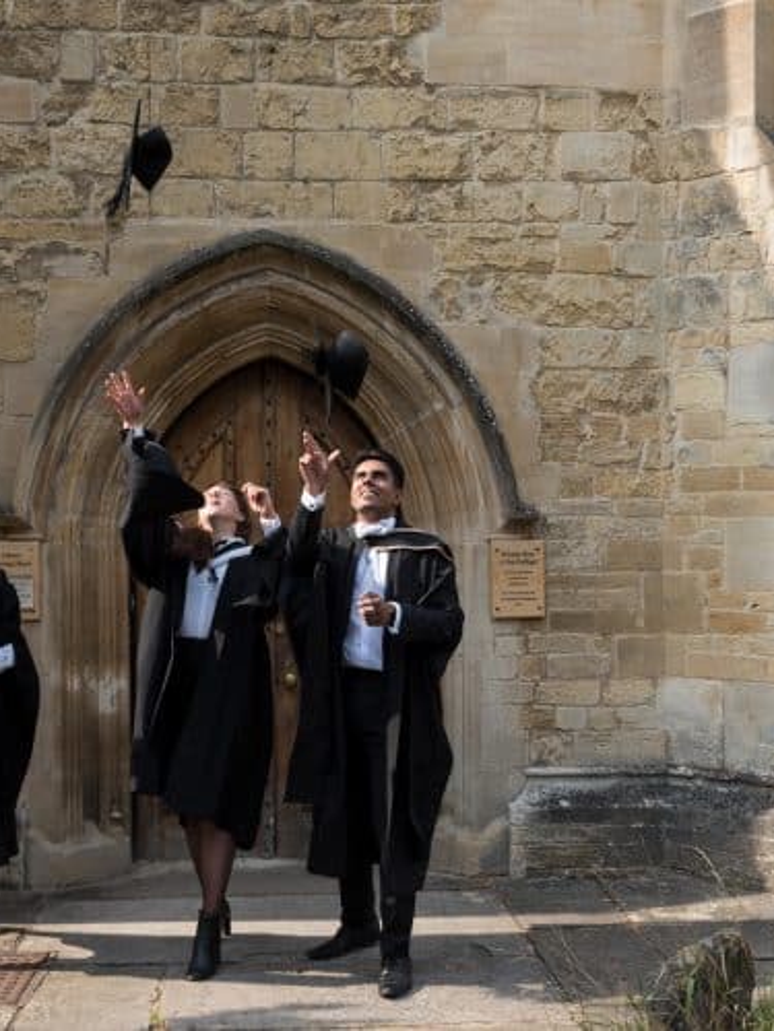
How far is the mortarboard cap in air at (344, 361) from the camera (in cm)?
539.8
